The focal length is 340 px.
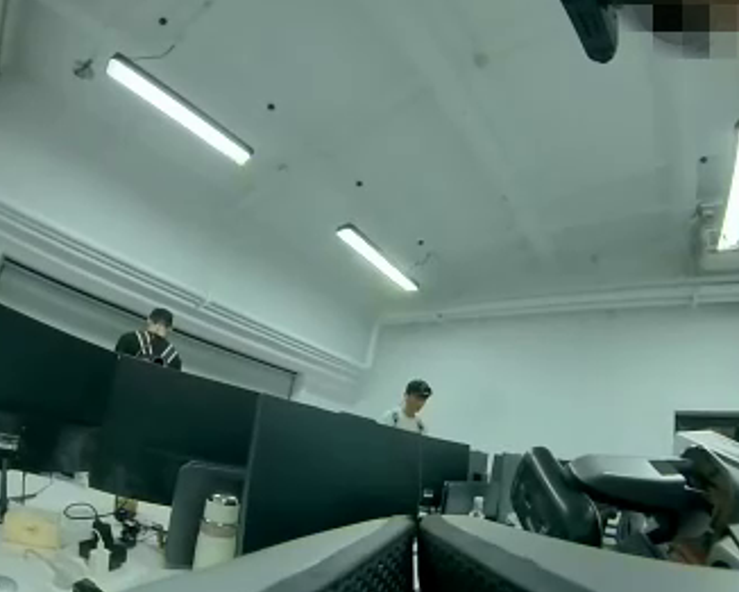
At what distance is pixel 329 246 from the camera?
4293 mm

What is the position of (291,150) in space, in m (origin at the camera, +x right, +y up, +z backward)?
(-0.722, 1.339, -3.100)

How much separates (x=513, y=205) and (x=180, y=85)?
304.6cm

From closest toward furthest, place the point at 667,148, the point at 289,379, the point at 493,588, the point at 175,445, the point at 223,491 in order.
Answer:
1. the point at 493,588
2. the point at 223,491
3. the point at 175,445
4. the point at 667,148
5. the point at 289,379

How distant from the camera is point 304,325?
13.745 feet

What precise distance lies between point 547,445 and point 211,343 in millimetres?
3762

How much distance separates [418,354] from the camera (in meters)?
4.384

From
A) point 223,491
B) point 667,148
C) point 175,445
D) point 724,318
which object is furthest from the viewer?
point 724,318

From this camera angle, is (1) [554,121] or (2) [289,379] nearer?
(1) [554,121]

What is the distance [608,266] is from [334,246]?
3.196 meters

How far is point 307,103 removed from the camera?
2.641 meters

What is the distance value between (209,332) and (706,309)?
16.696 ft

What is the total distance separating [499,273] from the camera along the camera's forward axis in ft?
13.465

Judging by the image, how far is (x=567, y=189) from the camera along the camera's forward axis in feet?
9.019

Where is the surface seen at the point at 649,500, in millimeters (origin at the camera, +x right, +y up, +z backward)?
(171, -120, -145)

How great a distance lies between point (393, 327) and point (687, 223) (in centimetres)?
377.1

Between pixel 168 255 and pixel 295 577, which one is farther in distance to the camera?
pixel 168 255

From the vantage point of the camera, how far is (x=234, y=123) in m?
2.871

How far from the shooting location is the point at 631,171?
7.737 feet

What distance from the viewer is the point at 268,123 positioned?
285.7 centimetres

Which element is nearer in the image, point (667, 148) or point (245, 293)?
point (667, 148)

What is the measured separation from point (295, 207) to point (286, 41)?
1784mm

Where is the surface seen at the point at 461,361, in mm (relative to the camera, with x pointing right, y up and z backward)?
(1102, -780, -3958)
